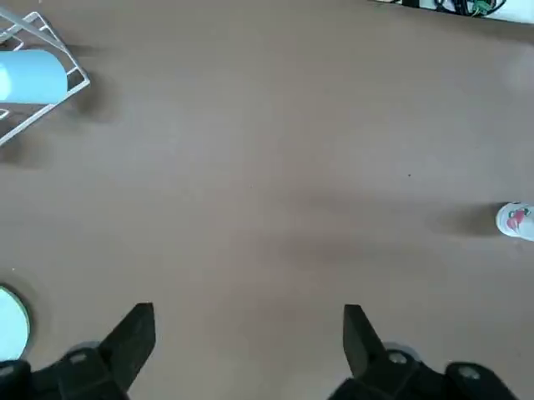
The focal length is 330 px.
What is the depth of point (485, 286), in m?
0.65
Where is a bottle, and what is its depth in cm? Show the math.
Pixel: (516, 220)
Opposite edges: (514, 202), (514, 237)
Size in pixels = 237 - 202 = 35 px
True size ≈ 6.7 cm
Depth = focal length · true size / size in pixels = 330 · 6.7 / 35 = 63.2 cm
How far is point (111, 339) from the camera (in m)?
0.11
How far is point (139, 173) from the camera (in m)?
0.58
